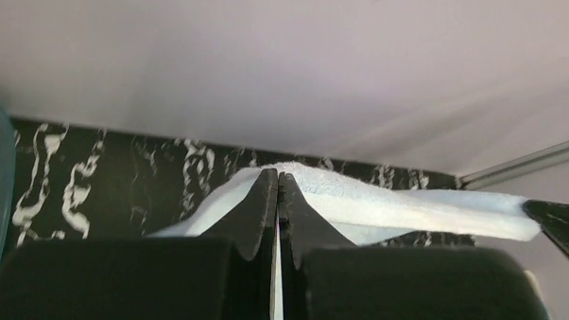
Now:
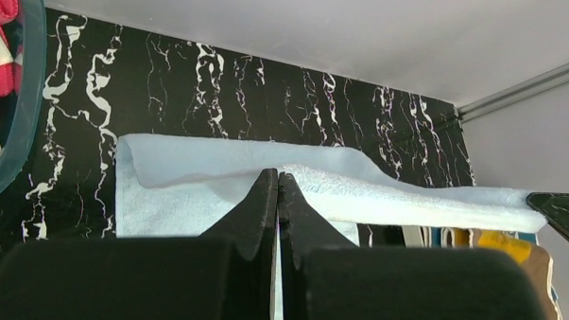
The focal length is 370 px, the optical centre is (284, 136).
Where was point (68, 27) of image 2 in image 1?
[47, 139]
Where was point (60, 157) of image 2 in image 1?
hidden
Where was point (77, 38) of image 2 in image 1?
[57, 149]
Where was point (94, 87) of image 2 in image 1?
[72, 203]
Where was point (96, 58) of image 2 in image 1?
[76, 169]
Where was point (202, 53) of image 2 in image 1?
[191, 151]
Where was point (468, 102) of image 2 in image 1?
[471, 172]
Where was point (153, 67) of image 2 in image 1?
[137, 174]
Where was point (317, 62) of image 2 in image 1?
[314, 147]
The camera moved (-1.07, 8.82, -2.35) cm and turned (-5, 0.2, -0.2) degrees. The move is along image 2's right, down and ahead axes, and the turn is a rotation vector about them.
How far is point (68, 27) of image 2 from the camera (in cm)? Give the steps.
Same point in image 1: (47, 139)
Lens distortion: small
Corrected for the turn = (47, 139) rotated by (5, -0.2, 0.2) degrees = (44, 106)
Shift in y = 106 - 27 = 79 px
Pixels from centre = 106 - 136 = -30 px
Depth = (focal length * move down - pixels from centre * move ahead) / shift = (370 * 8.82 - (-30) * (-2.35)) / 79 = (3263.4 - 70.5) / 79 = 3192.9 / 79 = 40.4 cm
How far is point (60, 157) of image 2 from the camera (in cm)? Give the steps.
Same point in image 1: hidden, so can't triangulate
Estimated depth: about 35.8 cm
